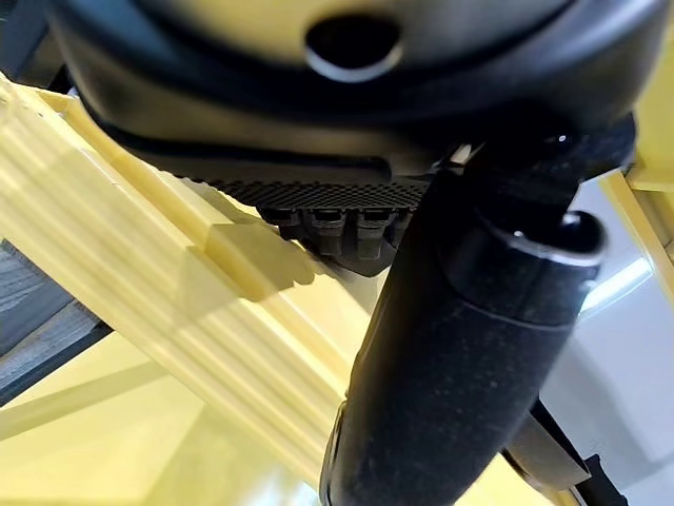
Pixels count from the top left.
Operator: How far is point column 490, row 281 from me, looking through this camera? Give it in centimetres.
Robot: 6.1cm
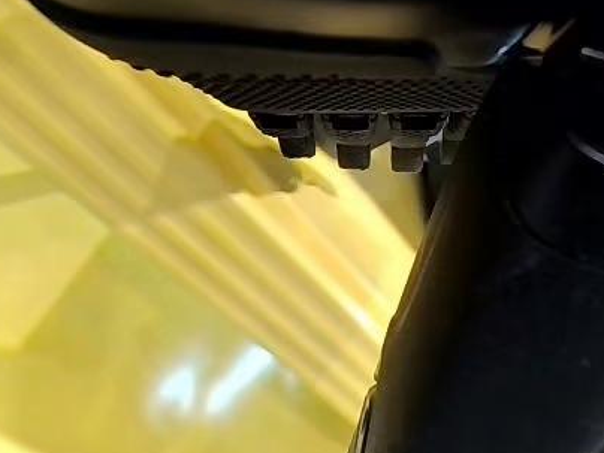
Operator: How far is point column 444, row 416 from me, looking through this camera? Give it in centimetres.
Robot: 8.6cm
